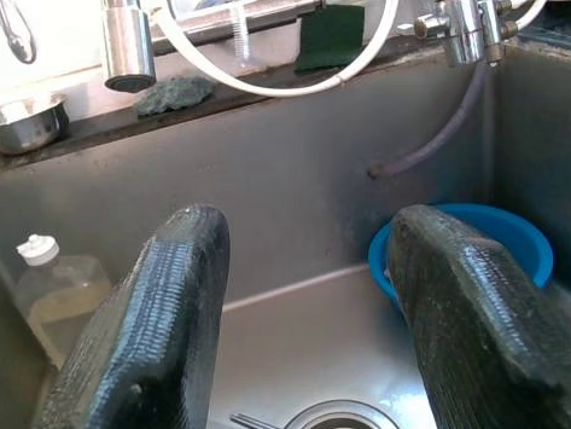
**Which would the camera see as farther away: the plastic bottle or the spot at pixel [347, 186]?**
spot at pixel [347, 186]

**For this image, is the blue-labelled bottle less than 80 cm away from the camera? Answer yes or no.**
not visible

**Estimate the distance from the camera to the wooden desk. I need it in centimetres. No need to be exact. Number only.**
not in frame

**Depth reading at the spot at pixel [495, 68]? I need it in centimetres. No need to be exact. Number only.**
47

**At what distance from the camera does the spot at pixel [390, 97] appear? I need it in centimetres. No need to be exact. Number only.**
48

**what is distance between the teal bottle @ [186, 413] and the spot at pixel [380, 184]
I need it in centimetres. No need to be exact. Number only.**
teal bottle not found

